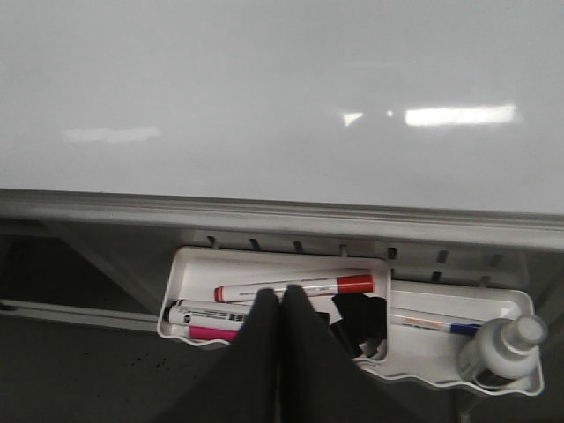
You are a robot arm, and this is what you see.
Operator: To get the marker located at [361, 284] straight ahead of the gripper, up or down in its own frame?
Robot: Down.
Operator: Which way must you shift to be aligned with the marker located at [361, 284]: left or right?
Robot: Right.
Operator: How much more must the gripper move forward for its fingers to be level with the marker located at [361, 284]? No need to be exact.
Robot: 8 inches.
